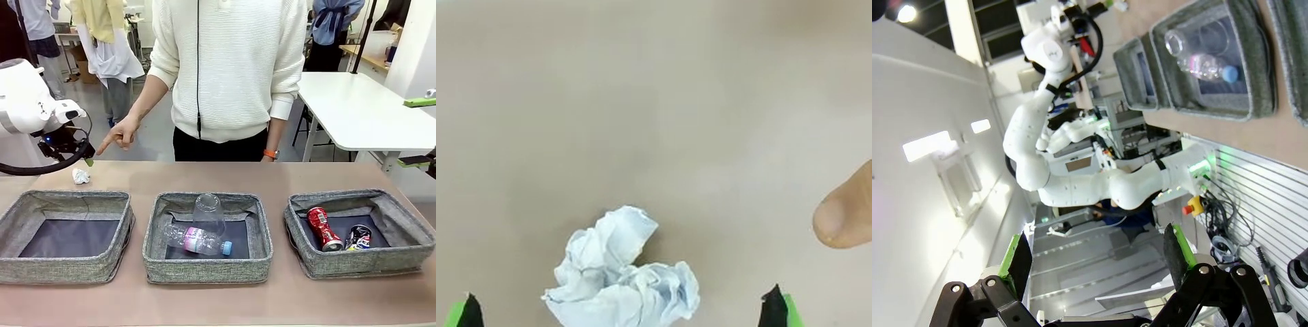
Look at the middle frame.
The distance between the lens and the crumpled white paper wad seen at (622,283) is 7 in.
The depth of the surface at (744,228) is 8 in.
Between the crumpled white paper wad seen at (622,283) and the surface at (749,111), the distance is 3 in.
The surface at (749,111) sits 8 in from the camera.
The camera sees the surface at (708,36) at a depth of 8 in.
